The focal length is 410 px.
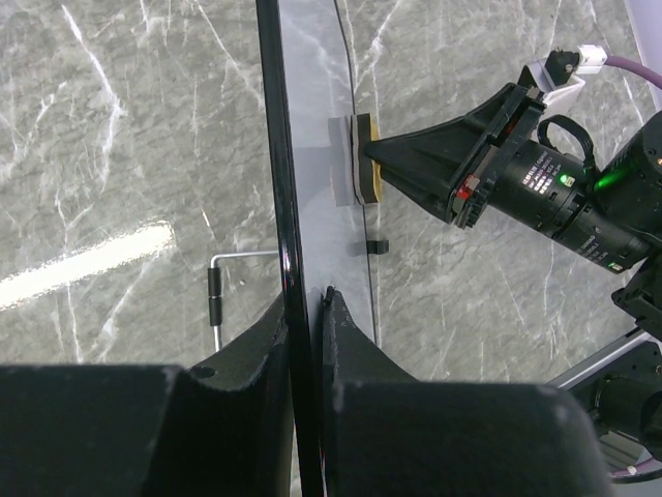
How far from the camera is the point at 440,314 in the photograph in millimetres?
444

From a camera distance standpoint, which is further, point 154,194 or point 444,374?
point 444,374

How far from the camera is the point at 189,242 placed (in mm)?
372

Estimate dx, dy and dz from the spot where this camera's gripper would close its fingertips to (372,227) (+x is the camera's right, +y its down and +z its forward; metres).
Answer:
(0.051, -0.042, 0.273)

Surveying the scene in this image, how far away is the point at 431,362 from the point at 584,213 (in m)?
0.23

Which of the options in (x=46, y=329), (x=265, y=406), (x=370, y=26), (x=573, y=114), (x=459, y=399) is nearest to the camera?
(x=459, y=399)

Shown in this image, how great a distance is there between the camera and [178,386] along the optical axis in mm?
40

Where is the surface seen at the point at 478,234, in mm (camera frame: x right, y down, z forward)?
(169, -19, 458)

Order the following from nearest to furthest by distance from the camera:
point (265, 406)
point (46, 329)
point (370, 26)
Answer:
point (265, 406) < point (46, 329) < point (370, 26)

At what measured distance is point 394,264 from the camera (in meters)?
0.43

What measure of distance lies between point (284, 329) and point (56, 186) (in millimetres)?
334

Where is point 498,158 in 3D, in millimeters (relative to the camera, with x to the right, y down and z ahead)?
(117, -64, 279)

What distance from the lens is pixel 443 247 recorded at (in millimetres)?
445

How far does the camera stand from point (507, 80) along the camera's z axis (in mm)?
471

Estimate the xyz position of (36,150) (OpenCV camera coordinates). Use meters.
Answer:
(-0.248, -0.085, 0.338)

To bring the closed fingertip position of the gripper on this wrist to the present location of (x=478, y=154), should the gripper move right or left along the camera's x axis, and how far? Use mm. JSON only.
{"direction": "right", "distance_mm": 114}

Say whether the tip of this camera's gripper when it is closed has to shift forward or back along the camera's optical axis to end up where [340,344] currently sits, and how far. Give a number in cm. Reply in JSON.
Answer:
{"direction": "back", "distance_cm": 5.7}

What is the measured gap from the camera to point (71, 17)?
0.35 metres

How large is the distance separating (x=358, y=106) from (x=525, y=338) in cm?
32.9

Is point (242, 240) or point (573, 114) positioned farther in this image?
point (573, 114)

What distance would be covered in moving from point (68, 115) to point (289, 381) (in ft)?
1.15

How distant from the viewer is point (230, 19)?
1.257 feet

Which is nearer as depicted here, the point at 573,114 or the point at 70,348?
the point at 70,348

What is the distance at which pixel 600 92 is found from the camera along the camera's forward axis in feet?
1.68

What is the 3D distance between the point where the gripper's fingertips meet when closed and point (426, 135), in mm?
214

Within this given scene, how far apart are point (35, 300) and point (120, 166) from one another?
0.13 meters
